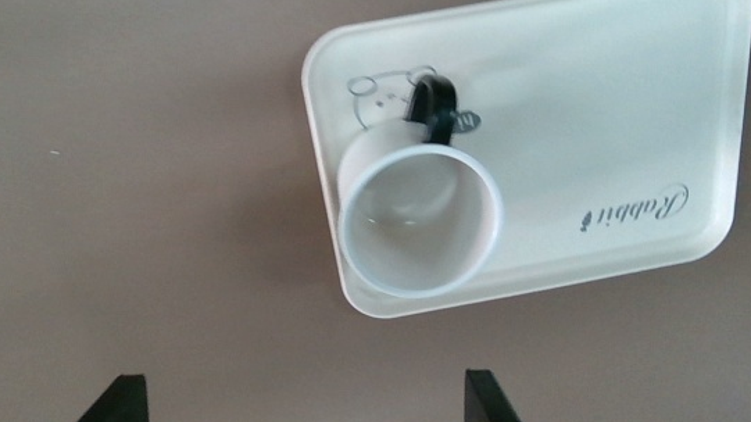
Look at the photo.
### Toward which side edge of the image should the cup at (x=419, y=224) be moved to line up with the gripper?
left

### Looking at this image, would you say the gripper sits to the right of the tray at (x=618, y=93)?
no

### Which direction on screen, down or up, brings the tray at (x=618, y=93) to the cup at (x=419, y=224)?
down

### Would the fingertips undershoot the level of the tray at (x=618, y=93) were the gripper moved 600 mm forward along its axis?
no

